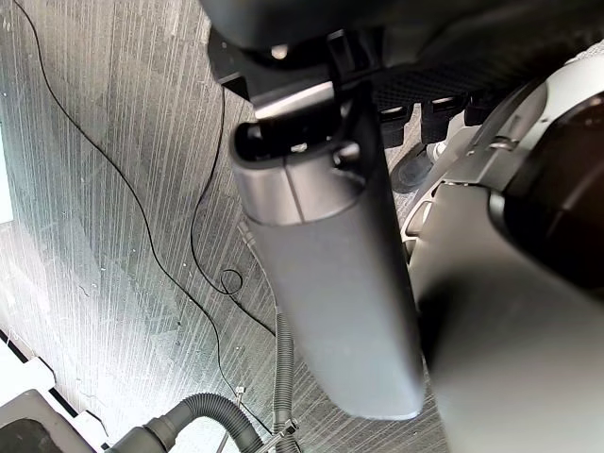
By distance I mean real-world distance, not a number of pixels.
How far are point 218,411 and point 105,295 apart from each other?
1.02 metres

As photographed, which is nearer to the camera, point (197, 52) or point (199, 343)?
point (197, 52)

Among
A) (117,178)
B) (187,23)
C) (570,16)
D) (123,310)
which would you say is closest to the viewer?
(570,16)

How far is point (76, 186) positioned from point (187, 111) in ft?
1.99

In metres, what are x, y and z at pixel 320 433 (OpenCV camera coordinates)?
(0.043, 0.748, 1.049)

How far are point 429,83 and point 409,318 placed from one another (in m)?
0.06

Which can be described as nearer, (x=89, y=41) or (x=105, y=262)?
(x=89, y=41)

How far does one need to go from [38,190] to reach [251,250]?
3.185ft

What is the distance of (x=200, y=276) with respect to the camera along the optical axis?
96.6cm

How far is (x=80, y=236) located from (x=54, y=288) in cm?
55.3

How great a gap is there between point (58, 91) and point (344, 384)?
3.877 feet

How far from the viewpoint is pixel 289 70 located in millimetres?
43

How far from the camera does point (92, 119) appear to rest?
2.767 feet

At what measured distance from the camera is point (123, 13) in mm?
676

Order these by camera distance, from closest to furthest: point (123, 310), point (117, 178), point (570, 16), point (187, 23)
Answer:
point (570, 16) → point (187, 23) → point (117, 178) → point (123, 310)

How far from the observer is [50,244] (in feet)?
4.17

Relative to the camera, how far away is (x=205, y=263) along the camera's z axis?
36.67 inches

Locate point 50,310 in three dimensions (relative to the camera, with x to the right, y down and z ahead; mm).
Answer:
(-1431, 445, 1563)

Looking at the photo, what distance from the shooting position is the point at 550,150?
0.11 m

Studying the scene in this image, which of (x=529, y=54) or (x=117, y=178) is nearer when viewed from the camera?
(x=529, y=54)

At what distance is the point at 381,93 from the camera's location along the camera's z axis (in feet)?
0.22

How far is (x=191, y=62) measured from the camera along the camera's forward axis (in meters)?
0.66

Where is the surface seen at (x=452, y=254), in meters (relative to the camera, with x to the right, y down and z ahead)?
(0.036, 0.006, 0.072)
